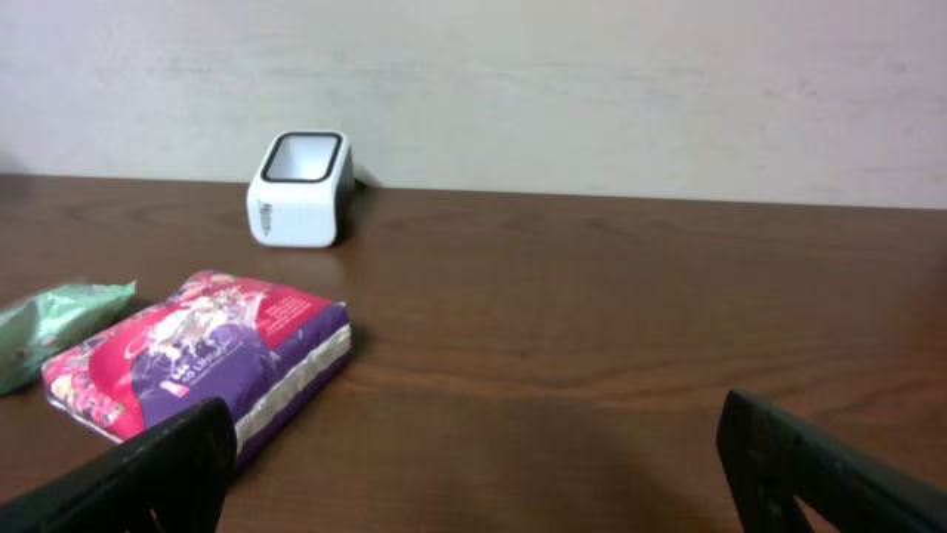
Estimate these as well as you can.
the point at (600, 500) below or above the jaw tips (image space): below
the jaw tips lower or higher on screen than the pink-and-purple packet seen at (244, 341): lower
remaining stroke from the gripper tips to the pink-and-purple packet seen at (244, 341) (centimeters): 15.8
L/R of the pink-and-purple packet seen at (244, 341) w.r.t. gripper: left
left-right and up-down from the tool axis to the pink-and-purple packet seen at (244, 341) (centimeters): left: 12.9, then down: 8.2
